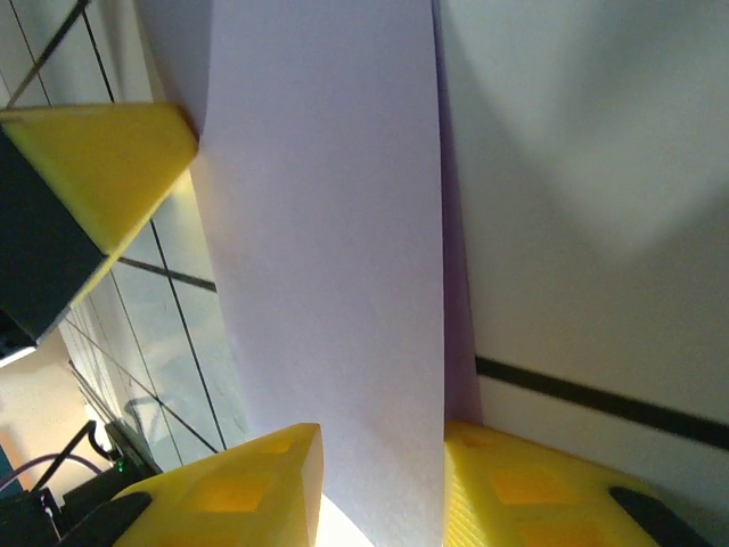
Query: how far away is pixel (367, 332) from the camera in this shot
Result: 9.9 centimetres
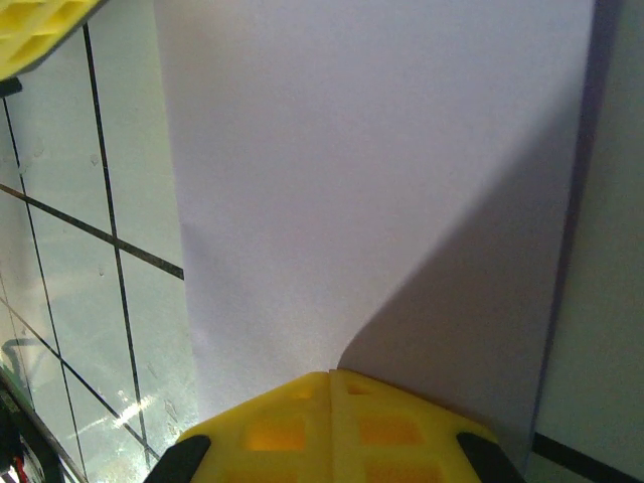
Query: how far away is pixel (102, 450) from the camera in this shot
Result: 23.4 centimetres
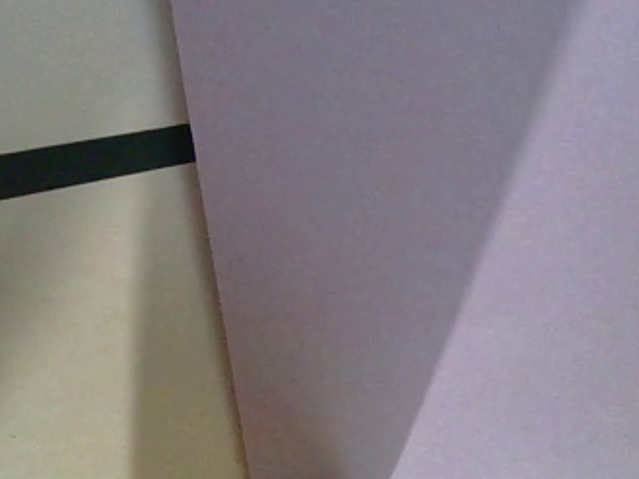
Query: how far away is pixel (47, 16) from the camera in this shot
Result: 7.1 centimetres
